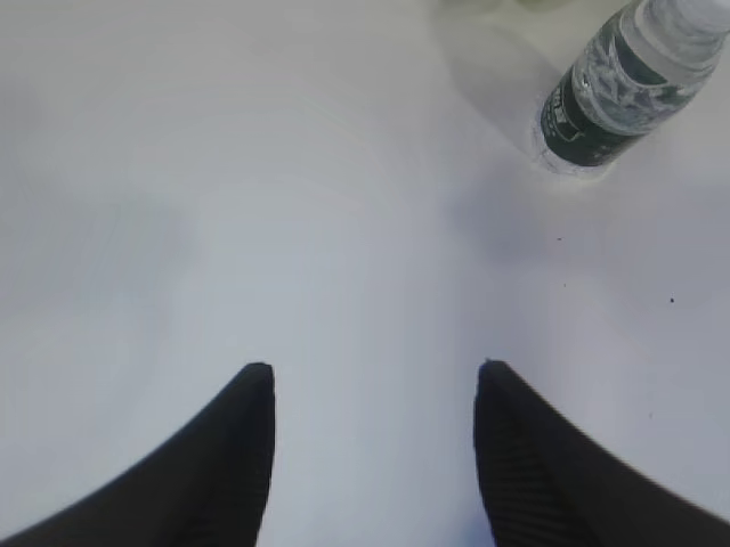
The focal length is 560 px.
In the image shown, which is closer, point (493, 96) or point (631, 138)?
point (631, 138)

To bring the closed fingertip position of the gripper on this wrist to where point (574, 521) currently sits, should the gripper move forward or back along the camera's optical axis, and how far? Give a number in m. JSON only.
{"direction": "back", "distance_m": 0.053}

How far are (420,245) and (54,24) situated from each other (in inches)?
11.98

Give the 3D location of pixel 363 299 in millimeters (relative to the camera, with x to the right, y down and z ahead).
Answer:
(-1, 30, 378)

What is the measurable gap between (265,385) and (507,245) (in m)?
0.303

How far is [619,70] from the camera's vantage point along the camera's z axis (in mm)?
279

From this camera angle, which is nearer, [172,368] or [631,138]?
[631,138]

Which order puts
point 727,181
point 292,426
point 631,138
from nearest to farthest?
point 631,138
point 292,426
point 727,181

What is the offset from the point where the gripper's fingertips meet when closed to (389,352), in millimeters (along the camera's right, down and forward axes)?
(14, 33, 252)

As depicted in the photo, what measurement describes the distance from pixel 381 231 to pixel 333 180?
49 mm

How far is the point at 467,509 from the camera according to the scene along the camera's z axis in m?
0.358

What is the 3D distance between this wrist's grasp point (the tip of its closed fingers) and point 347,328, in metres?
0.256

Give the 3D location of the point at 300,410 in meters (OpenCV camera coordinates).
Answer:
(-0.042, 0.102, 0.366)

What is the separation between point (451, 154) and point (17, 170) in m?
0.299

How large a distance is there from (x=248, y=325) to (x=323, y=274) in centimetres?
6.1

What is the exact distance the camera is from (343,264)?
382 mm

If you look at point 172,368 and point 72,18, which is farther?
point 72,18

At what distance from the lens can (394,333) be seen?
0.375 m

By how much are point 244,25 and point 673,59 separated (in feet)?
0.921

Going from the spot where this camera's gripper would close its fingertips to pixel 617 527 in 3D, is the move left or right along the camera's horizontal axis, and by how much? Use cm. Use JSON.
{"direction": "right", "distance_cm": 2.6}

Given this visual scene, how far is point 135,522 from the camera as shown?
0.216 ft

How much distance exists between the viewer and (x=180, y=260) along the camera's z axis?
1.248 ft

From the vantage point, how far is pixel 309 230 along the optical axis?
1.263ft

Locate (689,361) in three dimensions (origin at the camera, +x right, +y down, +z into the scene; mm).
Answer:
(215, 71, 376)

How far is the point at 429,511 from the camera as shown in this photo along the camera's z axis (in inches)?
14.07

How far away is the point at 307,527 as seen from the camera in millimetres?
355

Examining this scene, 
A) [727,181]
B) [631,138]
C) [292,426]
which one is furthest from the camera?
[727,181]
